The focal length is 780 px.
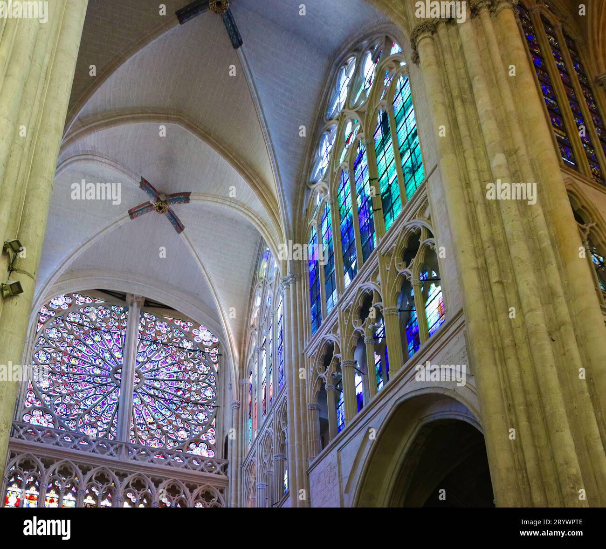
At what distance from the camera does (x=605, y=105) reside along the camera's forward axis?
14.0 m

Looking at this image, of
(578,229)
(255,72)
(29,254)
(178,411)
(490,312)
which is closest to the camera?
(29,254)

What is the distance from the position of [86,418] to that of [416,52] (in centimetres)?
1298

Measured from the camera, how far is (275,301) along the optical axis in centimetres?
1848

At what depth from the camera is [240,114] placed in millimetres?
17641

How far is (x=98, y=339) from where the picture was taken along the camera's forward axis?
21641 mm

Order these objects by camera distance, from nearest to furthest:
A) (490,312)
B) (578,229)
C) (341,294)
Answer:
(490,312), (578,229), (341,294)

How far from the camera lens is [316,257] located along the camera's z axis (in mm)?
16109

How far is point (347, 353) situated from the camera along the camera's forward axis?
13.1m

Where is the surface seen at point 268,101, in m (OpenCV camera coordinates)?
(-0.76, -3.80, 17.05)

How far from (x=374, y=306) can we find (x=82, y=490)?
944cm

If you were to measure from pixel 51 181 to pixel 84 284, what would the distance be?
15994 mm

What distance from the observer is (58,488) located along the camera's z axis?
1775 cm

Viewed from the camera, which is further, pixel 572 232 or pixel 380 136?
pixel 380 136

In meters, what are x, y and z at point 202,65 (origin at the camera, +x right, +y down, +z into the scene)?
(-2.19, -4.57, 16.95)

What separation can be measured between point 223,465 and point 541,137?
13.4m

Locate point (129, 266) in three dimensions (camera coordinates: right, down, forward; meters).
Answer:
(-5.03, -0.22, 22.50)

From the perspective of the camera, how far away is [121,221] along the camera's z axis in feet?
66.9

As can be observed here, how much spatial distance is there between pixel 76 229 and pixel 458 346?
13.6 m

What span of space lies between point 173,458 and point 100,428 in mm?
1988

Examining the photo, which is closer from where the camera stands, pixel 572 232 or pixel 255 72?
pixel 572 232

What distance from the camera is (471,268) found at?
8.79 metres

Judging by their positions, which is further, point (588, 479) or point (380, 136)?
point (380, 136)
